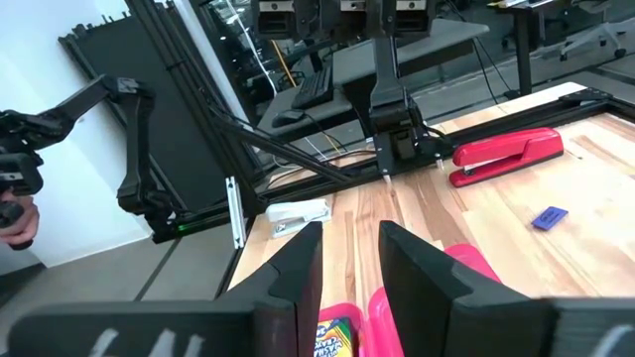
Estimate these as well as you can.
Would someone who claims the red stapler lies left of the image centre be mistaken?
Answer: Yes
For someone behind the camera facing the same way, is the red stapler on their right-hand side?
Answer: Yes
